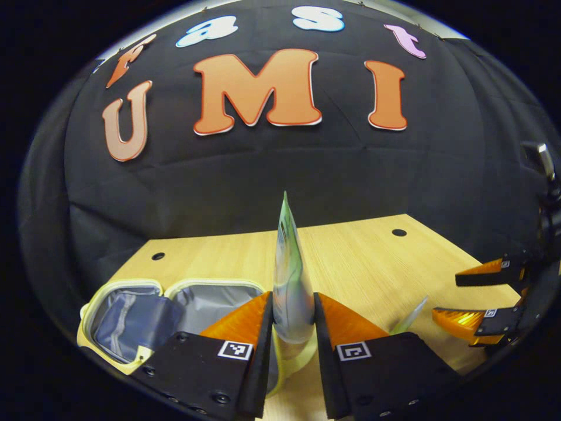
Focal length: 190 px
(1) Give me the depth of the point at column 421, row 100. Roughly is fine.
Solution: 406 millimetres
(2) What depth does the camera see the point at column 248, row 93 at? Roughly is fine.
Solution: 423 millimetres
(3) Compute the norm of the vector from the point at column 248, row 93 to the point at column 253, row 176. Roughly is fine.
Solution: 289 millimetres
(4) checking depth order, the point at column 356, row 315 or the point at column 252, row 247 nearer the camera?
Solution: the point at column 356, row 315
(5) Give me the depth of the point at column 315, row 210. Roughly is fine.
Solution: 647 millimetres
